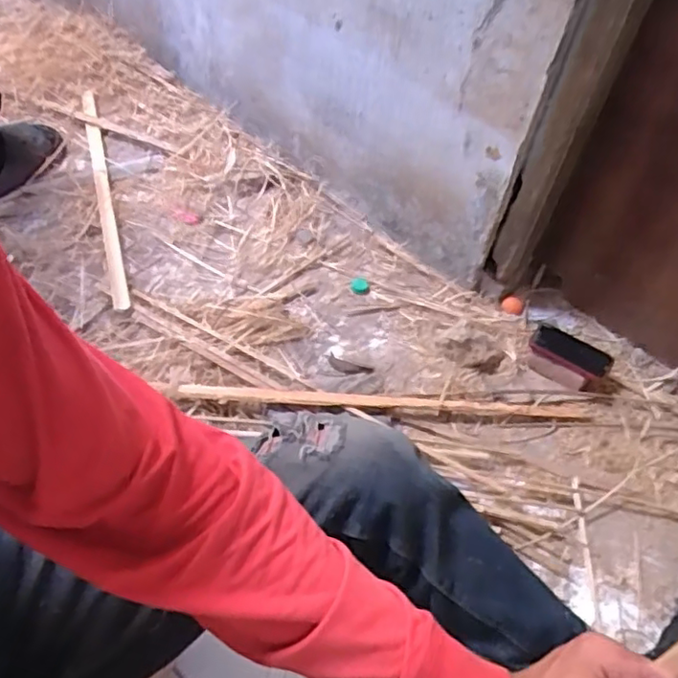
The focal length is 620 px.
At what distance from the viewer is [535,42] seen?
0.84m

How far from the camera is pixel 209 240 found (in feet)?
4.11

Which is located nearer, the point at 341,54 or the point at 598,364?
the point at 598,364

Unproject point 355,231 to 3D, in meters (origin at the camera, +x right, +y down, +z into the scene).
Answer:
(0.035, -0.228, 1.319)

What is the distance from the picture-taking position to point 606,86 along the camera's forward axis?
83.7cm

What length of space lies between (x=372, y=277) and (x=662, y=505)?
0.63 m

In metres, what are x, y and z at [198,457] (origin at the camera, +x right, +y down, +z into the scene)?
(-0.091, 0.077, 0.407)

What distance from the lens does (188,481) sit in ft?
1.31

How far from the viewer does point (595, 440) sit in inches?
39.40

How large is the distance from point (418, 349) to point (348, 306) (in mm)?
149

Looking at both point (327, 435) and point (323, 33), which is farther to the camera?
point (323, 33)

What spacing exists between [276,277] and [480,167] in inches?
16.42

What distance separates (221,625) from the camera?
0.43m

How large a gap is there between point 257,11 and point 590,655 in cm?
127.4

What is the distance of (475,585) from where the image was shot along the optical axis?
2.134ft

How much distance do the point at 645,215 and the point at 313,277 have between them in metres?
0.58

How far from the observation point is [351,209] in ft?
4.33

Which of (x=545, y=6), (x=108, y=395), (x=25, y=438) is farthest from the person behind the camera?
(x=545, y=6)

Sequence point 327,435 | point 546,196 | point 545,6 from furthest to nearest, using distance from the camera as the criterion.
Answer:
point 546,196
point 545,6
point 327,435

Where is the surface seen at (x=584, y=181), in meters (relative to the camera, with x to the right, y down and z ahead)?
(0.425, -0.272, 1.078)

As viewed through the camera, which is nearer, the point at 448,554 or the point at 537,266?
the point at 448,554

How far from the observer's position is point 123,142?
141.8cm

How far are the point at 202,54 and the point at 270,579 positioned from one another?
1323mm
